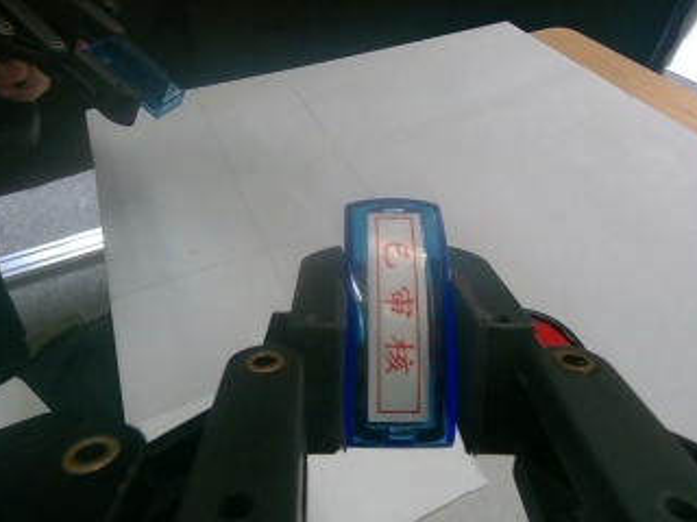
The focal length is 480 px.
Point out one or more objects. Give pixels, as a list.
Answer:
- blue stamp (399, 316)

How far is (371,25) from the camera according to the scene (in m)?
1.053

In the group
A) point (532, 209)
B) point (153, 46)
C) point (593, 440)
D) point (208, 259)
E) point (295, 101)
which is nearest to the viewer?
point (593, 440)

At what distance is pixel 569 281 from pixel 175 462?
0.299m

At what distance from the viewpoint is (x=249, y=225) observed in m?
0.352

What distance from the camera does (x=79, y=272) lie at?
1204 mm

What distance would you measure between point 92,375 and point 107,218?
118 mm

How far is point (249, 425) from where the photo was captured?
5.7 centimetres

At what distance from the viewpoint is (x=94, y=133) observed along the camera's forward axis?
0.432 meters

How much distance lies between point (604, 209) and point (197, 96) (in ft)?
1.269

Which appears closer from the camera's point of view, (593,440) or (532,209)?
(593,440)

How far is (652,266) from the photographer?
318 millimetres

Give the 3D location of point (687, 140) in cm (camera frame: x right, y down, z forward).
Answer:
(29.9, -10.7, 41.5)

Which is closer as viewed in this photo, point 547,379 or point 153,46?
point 547,379

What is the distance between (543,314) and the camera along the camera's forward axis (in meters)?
0.278

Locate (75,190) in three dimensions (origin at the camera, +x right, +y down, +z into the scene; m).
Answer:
(-0.823, -0.213, 1.417)

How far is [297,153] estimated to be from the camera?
1.342 ft

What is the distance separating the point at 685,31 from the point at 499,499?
184.1 centimetres
